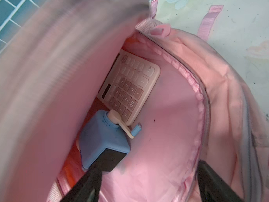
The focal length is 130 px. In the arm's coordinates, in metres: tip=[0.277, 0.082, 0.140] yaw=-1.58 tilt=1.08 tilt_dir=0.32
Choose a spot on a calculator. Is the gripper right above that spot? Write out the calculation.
Calculator: at (133, 86)
Going straight down, the gripper lands at: (193, 171)
Gap right in the image ≈ -0.058 m
Gap up in the image ≈ 0.110 m
Image right, in the arm's axes = (cos(yaw), sin(yaw)) = (cos(-1.58), sin(-1.58)) = (-0.009, -1.000)
Image up, in the arm's axes = (-sin(yaw), cos(yaw)) = (1.000, -0.009)
Move = gap right × image right + gap up × image up = -0.058 × (-0.009, -1.000) + 0.110 × (1.000, -0.009) = (0.111, 0.057) m
Goal = tip + move = (0.277, 0.082) + (0.111, 0.057) = (0.388, 0.139) m
Length of the move = √(0.111² + 0.057²) = 0.125 m
Lined up (within 0.02 m)? 0.125 ≥ 0.02, so no
